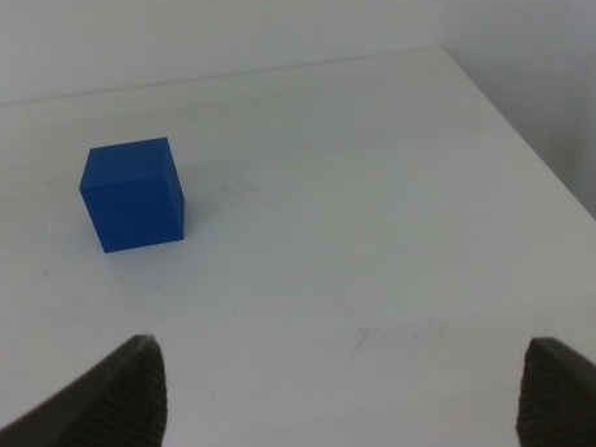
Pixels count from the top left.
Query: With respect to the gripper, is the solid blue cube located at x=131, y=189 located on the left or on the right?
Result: left
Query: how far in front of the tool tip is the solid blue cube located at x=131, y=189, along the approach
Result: 242 millimetres
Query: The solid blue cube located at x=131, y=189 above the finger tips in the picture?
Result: yes
